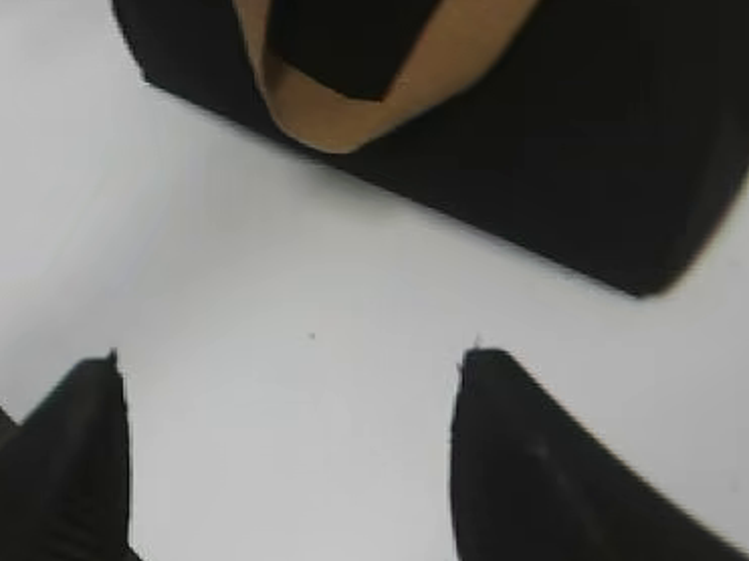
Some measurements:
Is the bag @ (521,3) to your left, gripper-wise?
No.
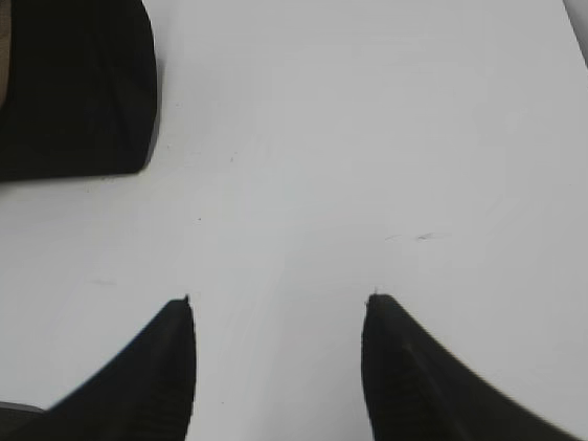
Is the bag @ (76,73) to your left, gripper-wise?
Yes.
